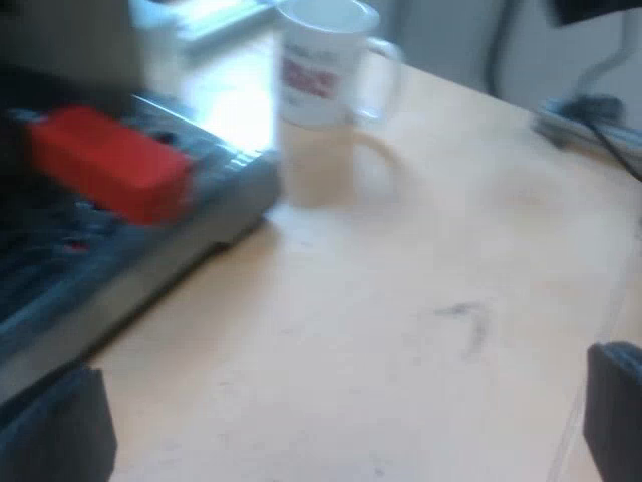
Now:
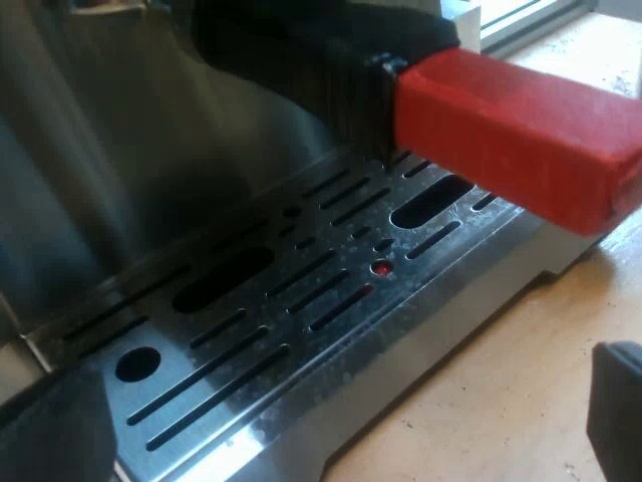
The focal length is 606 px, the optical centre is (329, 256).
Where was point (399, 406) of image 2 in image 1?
[97, 357]
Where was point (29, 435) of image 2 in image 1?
on the gripper
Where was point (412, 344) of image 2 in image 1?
[101, 305]
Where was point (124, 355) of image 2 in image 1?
out of view
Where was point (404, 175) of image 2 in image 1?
hidden
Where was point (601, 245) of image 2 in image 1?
[266, 221]
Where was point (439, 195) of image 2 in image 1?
hidden
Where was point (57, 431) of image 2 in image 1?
on the gripper
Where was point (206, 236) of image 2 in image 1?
out of view
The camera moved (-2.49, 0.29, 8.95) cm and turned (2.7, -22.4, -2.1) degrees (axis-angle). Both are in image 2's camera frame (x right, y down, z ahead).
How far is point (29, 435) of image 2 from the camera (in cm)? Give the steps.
Same point in image 1: it moves with the camera, so can't triangulate
Depth by eye ≈ 9.6 cm
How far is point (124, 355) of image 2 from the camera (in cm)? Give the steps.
Same point in image 1: out of view, so can't triangulate
Depth by eye ≈ 25.5 cm
